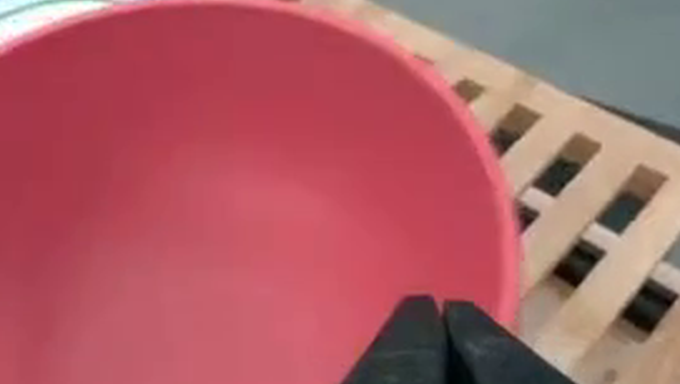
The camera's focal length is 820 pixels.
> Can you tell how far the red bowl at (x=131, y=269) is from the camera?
8.2 in
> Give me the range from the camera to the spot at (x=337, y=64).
7.6 in
